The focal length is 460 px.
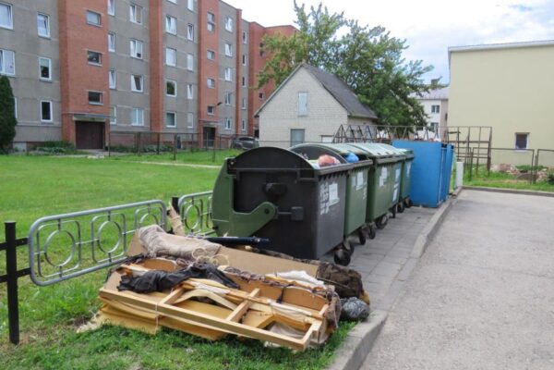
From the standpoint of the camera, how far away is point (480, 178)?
67.9ft

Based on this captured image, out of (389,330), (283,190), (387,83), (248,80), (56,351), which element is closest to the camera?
(56,351)

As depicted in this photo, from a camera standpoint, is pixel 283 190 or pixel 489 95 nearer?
pixel 283 190

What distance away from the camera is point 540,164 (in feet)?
86.1

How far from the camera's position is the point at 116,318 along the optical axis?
3822 mm

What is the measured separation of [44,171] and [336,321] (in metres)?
15.9

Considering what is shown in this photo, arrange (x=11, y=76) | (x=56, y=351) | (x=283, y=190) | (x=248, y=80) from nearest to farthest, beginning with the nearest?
1. (x=56, y=351)
2. (x=283, y=190)
3. (x=11, y=76)
4. (x=248, y=80)

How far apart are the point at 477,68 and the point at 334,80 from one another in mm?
11603

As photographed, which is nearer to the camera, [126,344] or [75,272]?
[126,344]

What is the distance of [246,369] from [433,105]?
251 feet

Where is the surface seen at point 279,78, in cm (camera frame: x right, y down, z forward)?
(20, -934, 4062)

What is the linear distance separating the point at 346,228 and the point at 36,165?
56.0 feet

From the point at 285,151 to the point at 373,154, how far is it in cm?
319

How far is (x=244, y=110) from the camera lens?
52.3m

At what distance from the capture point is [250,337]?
3336mm

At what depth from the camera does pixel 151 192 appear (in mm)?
11812

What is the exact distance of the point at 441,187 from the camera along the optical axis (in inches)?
496

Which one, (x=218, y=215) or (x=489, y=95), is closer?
(x=218, y=215)

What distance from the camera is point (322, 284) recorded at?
399 centimetres

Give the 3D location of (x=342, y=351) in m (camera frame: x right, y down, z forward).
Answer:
(0.50, 1.28, 3.55)

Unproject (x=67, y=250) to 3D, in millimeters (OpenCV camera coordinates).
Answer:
(-2767, 861, 6141)

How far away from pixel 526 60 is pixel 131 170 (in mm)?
23138

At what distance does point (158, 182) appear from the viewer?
14.3 m
